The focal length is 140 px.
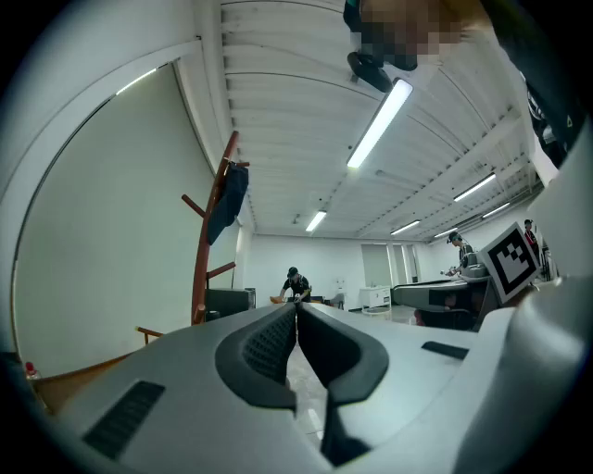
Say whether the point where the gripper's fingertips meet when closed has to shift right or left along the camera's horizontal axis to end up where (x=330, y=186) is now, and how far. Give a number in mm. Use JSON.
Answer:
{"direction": "right", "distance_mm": 666}

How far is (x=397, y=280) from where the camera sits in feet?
16.339

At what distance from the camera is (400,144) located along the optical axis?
5.455 feet

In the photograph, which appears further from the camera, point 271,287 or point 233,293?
point 271,287

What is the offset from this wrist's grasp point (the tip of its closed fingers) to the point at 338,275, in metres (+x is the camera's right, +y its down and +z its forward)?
(1.440, 1.320, 4.574)

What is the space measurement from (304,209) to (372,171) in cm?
184.9

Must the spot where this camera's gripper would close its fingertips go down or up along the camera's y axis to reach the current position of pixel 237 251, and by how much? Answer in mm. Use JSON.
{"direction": "down", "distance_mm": 368}

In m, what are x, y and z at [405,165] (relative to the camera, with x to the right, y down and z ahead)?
(1.982, -1.302, 2.033)

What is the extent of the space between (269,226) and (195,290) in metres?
4.270

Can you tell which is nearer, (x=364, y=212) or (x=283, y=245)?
(x=364, y=212)

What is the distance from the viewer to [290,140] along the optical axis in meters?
1.755

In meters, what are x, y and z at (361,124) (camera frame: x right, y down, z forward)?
(0.851, -1.472, 1.461)

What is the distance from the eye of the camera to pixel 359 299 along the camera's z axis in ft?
14.906

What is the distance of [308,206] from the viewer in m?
3.451

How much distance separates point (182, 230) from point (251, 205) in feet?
7.252

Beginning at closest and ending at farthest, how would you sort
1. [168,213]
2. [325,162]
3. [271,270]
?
[168,213] → [325,162] → [271,270]

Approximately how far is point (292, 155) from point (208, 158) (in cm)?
120.1

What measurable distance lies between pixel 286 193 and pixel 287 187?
220mm

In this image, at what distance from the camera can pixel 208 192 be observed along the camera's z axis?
1744 mm

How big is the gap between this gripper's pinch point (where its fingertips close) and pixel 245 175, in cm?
46.3

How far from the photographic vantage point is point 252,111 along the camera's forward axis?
1.319 m

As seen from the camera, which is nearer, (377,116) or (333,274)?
(377,116)

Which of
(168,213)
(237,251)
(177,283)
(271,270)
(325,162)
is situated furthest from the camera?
(271,270)

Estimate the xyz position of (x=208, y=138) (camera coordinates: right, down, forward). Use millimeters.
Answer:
(-1020, -1136, 1273)

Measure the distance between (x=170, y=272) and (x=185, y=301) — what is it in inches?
18.69

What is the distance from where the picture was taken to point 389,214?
12.222 ft

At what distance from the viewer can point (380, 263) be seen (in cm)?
511.8
